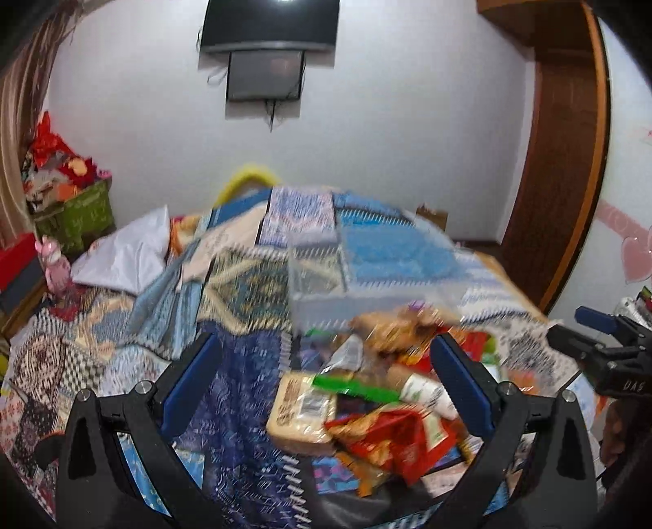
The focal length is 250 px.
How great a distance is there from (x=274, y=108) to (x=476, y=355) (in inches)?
54.93

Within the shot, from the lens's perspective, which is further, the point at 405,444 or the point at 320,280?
the point at 320,280

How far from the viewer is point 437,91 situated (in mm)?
1223

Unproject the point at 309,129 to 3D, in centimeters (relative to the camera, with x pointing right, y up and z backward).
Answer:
(-9.8, 74.9, -126.0)

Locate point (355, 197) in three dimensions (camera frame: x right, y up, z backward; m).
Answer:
(0.084, 0.192, -0.711)

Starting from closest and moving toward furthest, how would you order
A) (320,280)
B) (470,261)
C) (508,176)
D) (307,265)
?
1. (320,280)
2. (307,265)
3. (470,261)
4. (508,176)

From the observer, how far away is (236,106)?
3.613 feet

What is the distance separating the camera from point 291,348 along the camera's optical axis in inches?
11.56

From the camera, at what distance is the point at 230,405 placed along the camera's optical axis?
0.201 meters

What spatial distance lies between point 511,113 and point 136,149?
8.864 ft

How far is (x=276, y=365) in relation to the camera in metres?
0.265

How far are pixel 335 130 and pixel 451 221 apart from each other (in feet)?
3.749

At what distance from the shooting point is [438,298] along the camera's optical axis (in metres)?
0.386

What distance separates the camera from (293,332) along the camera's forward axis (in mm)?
312

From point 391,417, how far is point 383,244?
386mm

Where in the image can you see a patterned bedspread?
(244, 366)

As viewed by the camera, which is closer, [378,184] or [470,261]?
[470,261]

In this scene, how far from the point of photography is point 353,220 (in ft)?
1.943

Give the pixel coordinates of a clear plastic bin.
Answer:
(326, 285)
